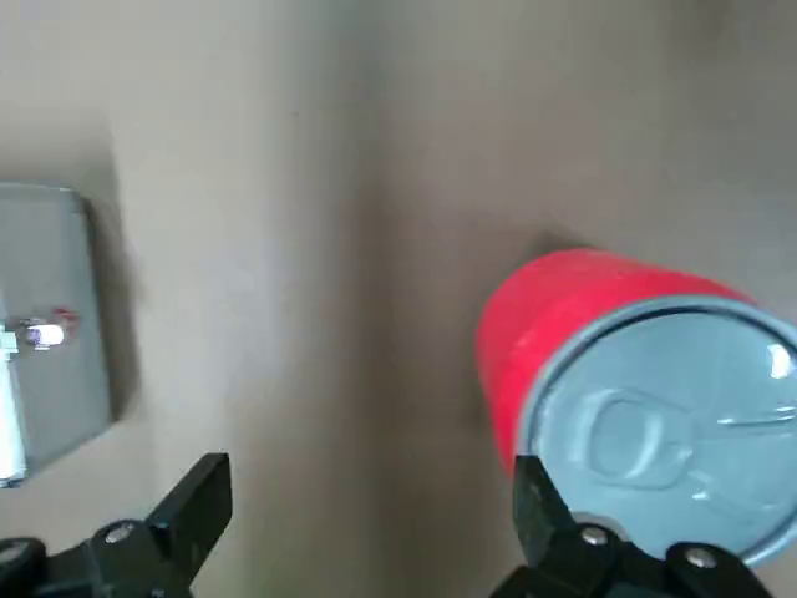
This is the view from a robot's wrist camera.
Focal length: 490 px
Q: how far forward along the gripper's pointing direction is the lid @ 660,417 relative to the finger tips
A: The lid @ 660,417 is 10.9cm ahead.
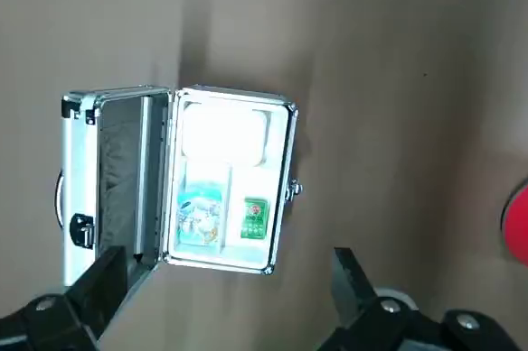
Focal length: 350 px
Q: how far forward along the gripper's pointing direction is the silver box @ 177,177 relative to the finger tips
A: The silver box @ 177,177 is 32.4cm ahead.
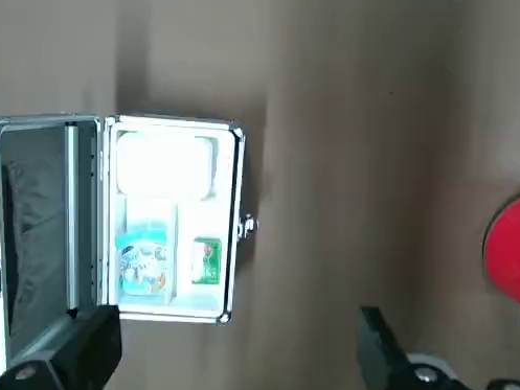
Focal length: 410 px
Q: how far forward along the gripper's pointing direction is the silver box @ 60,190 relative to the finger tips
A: The silver box @ 60,190 is 28.5cm ahead.
